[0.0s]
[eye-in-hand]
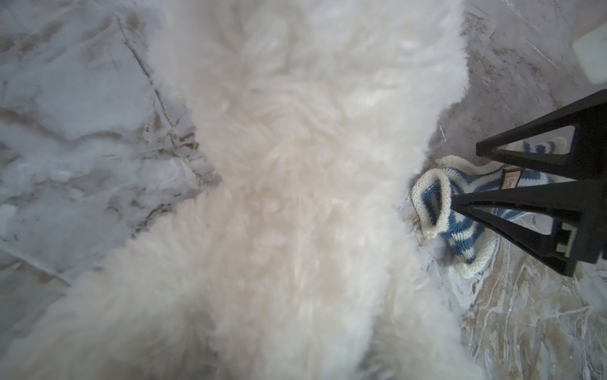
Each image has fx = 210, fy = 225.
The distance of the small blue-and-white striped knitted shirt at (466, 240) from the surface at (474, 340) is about 3.6 in.
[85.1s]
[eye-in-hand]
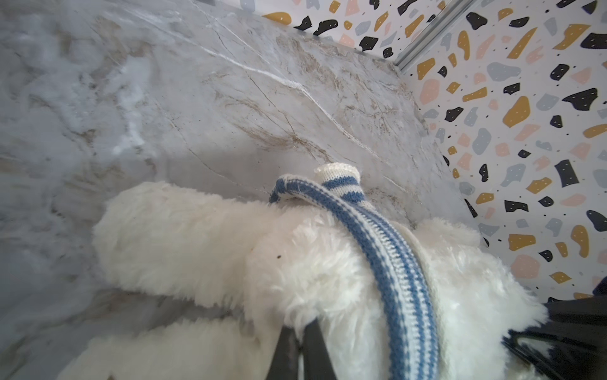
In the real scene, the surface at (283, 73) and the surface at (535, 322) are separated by 14.4 in, point to point.
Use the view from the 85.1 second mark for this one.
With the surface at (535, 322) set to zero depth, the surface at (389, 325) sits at -2.1 in.
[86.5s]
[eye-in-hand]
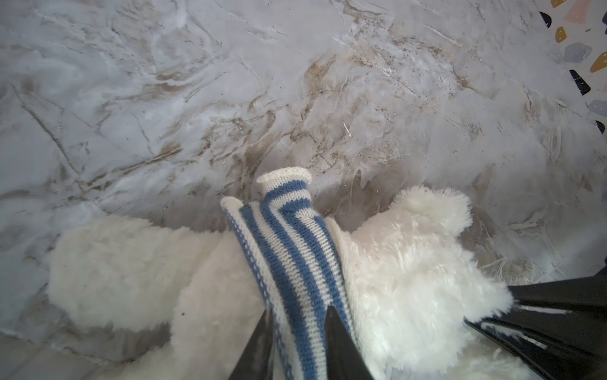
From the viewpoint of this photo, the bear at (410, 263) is 5.2 in away.
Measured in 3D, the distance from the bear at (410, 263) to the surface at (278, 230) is 3.3 in.
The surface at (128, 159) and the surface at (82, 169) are 1.3 in apart.
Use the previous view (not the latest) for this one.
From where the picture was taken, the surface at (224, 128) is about 9.5 in away.
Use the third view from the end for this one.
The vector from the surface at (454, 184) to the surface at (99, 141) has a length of 11.2 in.
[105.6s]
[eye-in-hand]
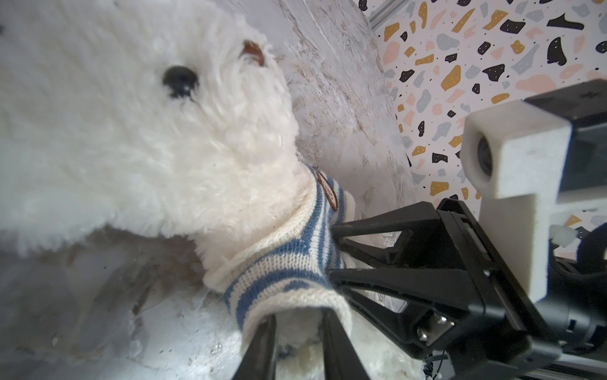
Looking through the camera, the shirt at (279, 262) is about 4.3 in away.
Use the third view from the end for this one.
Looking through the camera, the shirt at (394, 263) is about 3.7 in away.
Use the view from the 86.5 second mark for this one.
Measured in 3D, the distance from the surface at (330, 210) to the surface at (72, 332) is 9.1 in.
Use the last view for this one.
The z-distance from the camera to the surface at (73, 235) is 3.2 in.
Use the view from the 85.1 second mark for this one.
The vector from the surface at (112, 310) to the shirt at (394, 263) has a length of 7.2 in.
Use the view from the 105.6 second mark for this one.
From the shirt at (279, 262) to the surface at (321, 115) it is 10.9 in.
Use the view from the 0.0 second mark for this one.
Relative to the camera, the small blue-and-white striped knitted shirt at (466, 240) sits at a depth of 7.5 in.
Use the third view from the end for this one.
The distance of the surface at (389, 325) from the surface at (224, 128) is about 9.1 in.
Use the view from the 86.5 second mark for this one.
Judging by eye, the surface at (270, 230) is 4.9 in from the camera.
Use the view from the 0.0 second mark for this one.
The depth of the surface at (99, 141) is 5.8 in.
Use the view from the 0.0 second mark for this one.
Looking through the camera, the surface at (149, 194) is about 5.9 in away.
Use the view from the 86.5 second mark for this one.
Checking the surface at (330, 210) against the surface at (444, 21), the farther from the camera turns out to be the surface at (444, 21).
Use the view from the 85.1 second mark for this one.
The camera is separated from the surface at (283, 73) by 12.9 in.
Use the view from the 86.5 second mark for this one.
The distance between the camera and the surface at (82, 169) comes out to 7.1 in.
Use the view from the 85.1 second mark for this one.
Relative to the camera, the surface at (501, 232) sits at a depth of 22.0 in.
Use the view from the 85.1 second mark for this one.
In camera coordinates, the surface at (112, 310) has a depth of 5.8 in.
